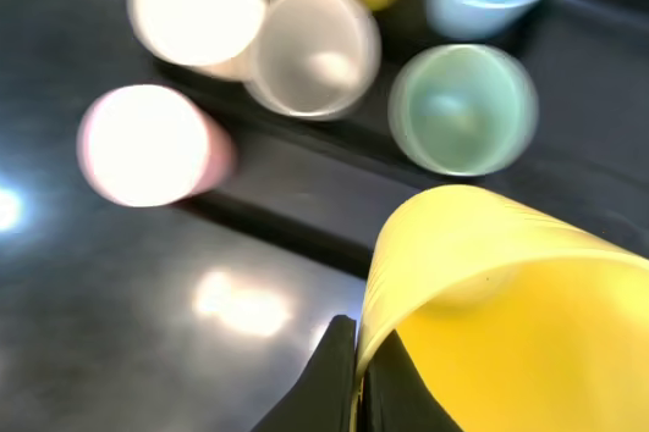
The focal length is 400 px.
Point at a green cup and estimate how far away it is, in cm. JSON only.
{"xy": [455, 98], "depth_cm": 26.9}
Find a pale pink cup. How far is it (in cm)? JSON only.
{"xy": [154, 147], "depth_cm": 24.4}
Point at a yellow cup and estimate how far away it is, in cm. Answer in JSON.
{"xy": [570, 342], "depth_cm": 11.7}
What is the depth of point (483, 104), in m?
0.253
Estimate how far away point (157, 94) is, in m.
0.241
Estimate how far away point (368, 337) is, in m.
0.076
